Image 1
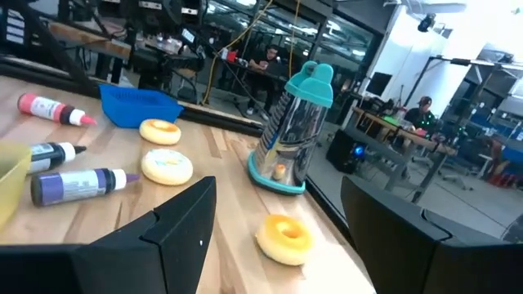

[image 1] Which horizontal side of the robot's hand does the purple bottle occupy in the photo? left
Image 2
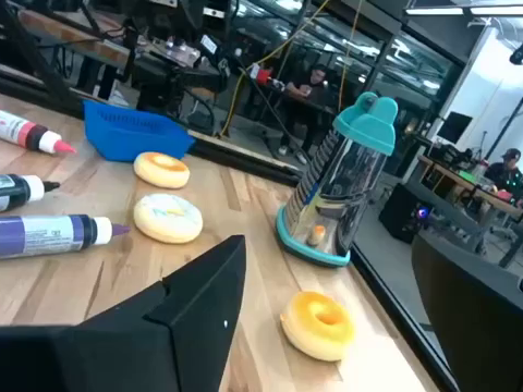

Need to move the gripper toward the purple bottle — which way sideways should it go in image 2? left
